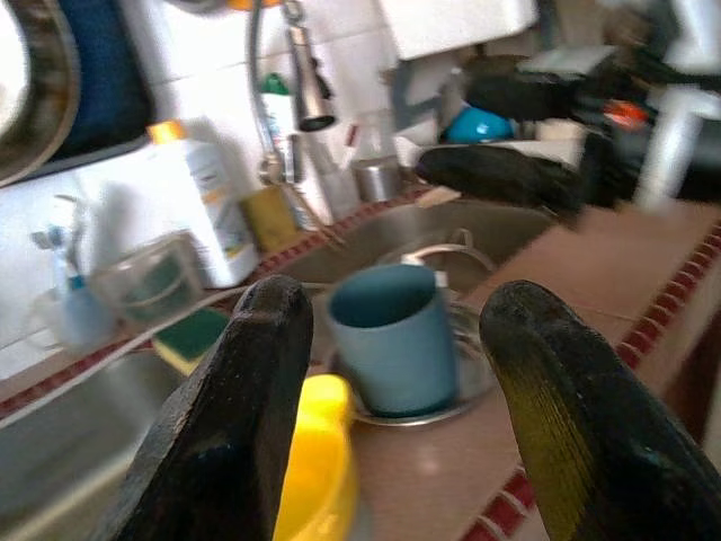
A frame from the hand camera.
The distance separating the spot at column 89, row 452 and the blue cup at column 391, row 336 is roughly 489 millimetres.
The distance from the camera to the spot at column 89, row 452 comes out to 558 millimetres.
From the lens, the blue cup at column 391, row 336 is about 275 millimetres away.
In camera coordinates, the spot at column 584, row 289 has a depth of 418 millimetres.
